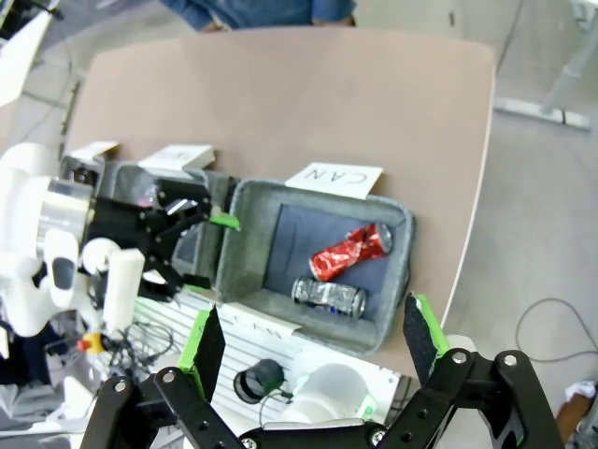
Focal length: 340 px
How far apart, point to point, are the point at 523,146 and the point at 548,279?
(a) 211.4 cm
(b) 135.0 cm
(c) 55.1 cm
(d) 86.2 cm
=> c
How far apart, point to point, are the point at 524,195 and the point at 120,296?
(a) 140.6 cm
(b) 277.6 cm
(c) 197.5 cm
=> a
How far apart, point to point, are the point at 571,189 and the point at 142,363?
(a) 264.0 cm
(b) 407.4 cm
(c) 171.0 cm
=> c
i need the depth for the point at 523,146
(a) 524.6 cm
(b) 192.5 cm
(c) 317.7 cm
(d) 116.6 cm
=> d
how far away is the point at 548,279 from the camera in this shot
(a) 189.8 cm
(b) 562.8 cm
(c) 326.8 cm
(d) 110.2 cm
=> d
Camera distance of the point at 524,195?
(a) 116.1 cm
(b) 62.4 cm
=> a
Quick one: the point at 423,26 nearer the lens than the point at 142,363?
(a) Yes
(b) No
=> b
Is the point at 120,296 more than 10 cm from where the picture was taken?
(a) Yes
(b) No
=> a
